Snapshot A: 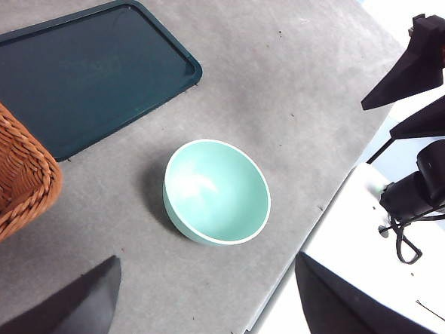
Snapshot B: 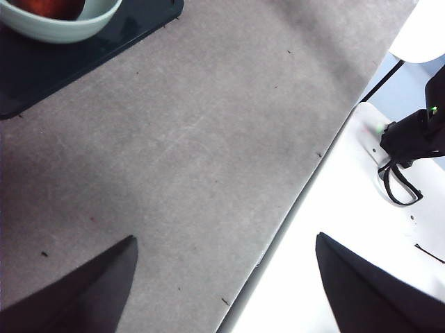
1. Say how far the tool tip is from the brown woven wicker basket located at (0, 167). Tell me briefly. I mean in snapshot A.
About 26.3 centimeters.
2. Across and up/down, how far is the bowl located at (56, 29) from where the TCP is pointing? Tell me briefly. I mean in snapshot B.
Roughly 13.7 centimeters to the left and 8.6 centimeters up.
